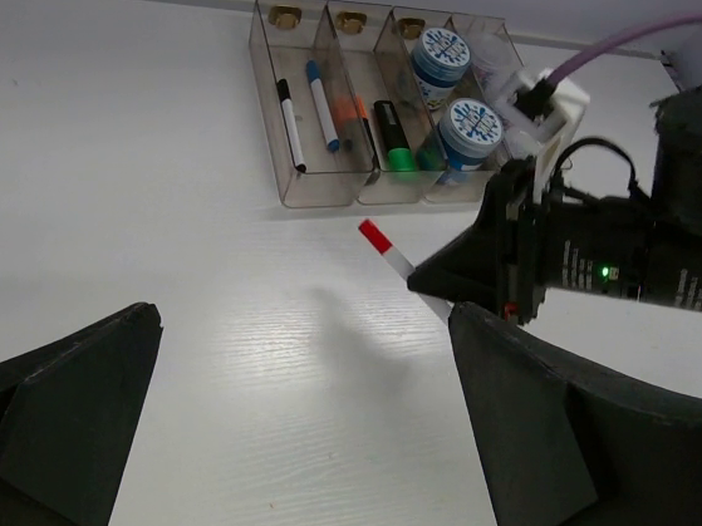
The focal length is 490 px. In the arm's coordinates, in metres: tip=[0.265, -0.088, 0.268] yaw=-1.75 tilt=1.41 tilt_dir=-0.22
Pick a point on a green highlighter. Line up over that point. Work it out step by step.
Green highlighter: pixel (401, 157)
Going straight down, the gripper lands at: (226, 445)
Offset right in the picture ≈ 0.157 m
Offset up in the picture ≈ 0.292 m
Picture right, in the arm's axes = (cos(yaw), sin(yaw)) = (cos(-1.75), sin(-1.75)) = (-0.178, -0.984)
Picture up, in the arm's axes = (-sin(yaw), cos(yaw)) = (0.984, -0.178)
Move = offset right * picture right + offset up * picture up = 0.157 * (-0.178, -0.984) + 0.292 * (0.984, -0.178) = (0.259, -0.206) m
Target = tip + move = (0.265, -0.088) + (0.259, -0.206) = (0.524, -0.294) m
Length of the move = sqrt(0.259^2 + (-0.206)^2) = 0.331 m
Lined up before moving (within 0.02 m)? 0.331 >= 0.02, so no
